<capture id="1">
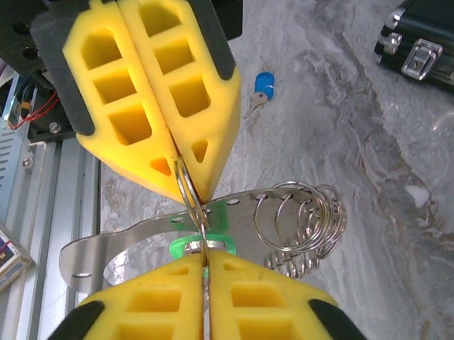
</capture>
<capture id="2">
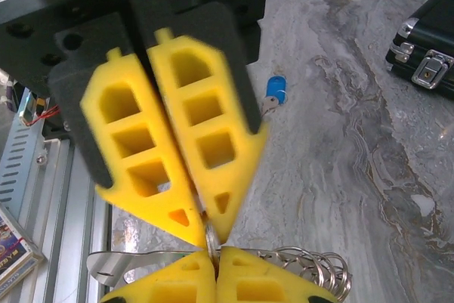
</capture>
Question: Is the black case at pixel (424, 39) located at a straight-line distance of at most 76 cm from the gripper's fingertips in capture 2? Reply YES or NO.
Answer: YES.

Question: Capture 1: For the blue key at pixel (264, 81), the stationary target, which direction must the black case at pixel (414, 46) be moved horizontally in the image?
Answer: left

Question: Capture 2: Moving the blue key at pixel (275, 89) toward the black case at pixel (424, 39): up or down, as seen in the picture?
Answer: up

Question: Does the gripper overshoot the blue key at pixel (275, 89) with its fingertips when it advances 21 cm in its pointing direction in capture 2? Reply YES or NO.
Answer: NO.

